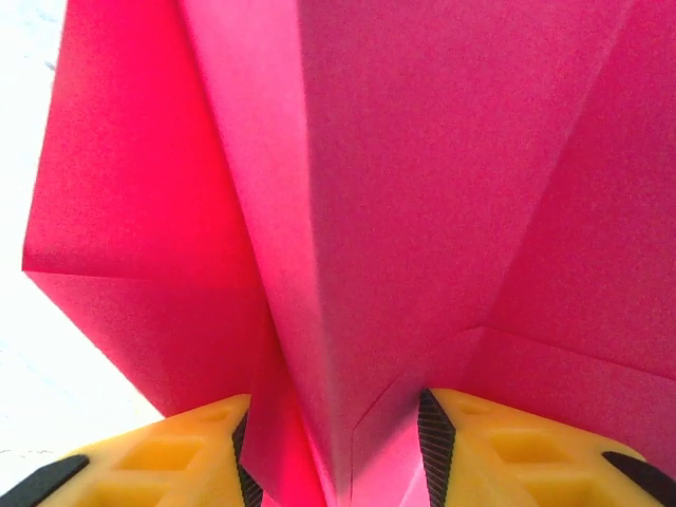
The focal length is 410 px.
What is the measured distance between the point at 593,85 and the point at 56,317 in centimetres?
15.2

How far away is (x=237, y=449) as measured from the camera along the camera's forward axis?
0.070 meters

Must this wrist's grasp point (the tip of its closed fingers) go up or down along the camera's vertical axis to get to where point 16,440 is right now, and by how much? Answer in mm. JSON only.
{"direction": "down", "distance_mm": 36}

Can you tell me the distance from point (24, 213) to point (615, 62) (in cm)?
14.7

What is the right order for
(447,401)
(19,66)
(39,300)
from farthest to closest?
1. (39,300)
2. (19,66)
3. (447,401)

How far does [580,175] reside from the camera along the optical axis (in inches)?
2.92

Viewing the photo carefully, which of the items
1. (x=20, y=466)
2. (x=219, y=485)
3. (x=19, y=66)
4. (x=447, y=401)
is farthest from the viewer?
(x=20, y=466)

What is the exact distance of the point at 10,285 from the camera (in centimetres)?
12.9

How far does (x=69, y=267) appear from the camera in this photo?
0.070 metres

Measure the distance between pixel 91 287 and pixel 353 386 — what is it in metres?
0.053

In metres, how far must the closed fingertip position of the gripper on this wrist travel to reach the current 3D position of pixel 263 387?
0.019

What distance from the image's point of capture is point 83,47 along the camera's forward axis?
0.067 meters

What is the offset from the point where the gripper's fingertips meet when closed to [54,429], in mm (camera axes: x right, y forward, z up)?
(-104, 54, -28)

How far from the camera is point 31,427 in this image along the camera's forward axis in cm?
15.1

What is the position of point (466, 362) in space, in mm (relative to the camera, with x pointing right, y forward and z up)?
(28, 92, -24)

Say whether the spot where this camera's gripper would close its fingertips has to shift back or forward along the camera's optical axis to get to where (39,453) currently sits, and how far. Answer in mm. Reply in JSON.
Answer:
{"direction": "forward", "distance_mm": 61}

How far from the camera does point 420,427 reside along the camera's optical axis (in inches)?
3.70

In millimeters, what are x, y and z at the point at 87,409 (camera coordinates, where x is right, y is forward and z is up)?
(-86, 138, -53)

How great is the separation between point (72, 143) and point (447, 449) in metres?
0.084

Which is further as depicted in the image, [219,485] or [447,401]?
[447,401]

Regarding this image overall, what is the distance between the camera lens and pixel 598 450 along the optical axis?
6.3 centimetres

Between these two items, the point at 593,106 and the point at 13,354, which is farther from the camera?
the point at 13,354

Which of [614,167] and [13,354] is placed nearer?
[614,167]

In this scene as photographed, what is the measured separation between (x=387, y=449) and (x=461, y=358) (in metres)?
0.031

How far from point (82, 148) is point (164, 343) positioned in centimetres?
4.0

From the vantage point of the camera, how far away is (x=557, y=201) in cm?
7.7

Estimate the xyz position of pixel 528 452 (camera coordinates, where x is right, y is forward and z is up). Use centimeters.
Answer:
(3.3, 7.1, -3.5)
